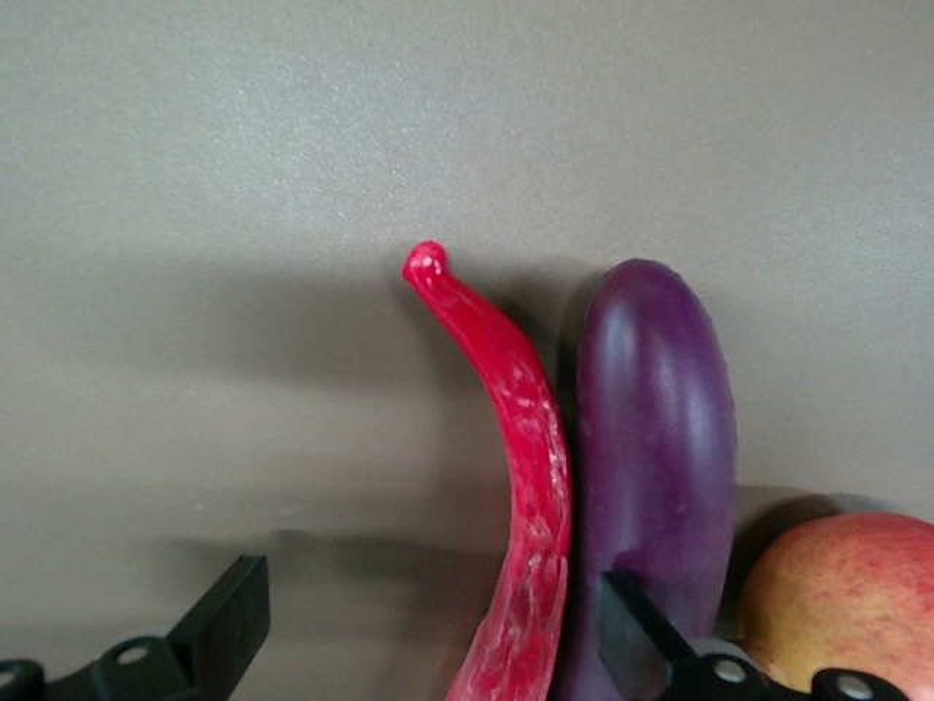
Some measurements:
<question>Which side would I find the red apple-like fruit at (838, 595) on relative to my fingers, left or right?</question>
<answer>Right</answer>
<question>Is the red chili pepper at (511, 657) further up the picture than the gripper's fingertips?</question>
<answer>No</answer>
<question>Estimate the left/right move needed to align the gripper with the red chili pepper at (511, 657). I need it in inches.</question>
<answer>Right by 0.8 inches</answer>
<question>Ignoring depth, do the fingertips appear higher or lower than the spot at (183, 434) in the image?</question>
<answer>Lower</answer>
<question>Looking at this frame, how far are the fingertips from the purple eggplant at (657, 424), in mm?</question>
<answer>78 millimeters</answer>
